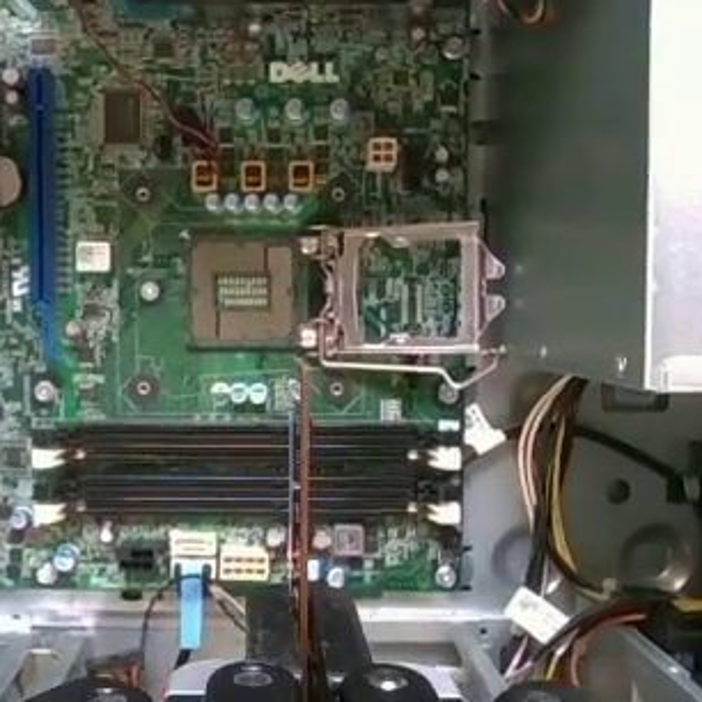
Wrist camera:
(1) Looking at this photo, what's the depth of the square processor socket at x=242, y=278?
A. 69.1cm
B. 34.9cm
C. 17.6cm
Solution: B
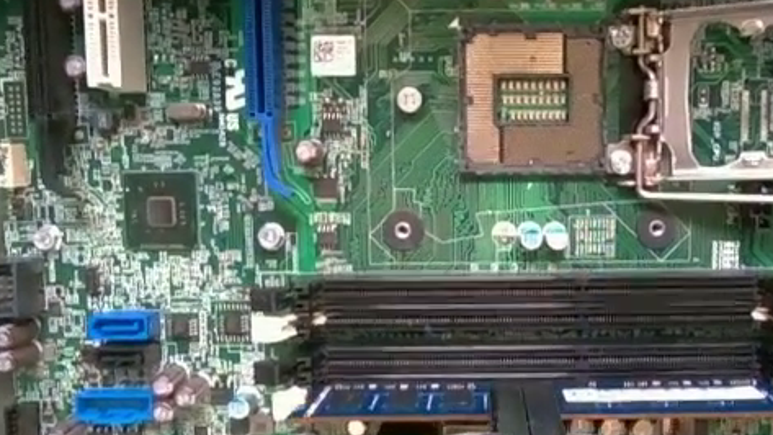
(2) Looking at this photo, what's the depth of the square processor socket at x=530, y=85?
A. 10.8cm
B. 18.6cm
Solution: B
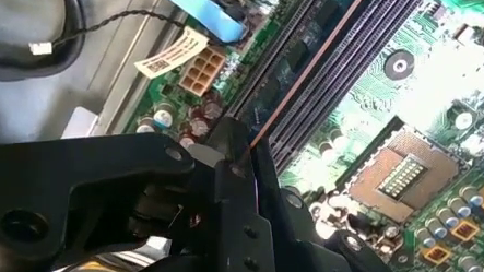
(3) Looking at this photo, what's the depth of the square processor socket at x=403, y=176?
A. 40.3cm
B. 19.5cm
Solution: B
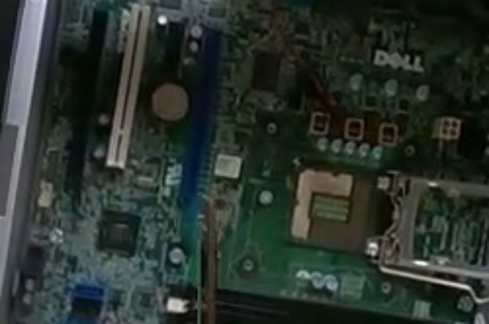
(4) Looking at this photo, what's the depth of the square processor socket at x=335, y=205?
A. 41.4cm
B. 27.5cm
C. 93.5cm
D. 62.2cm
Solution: A
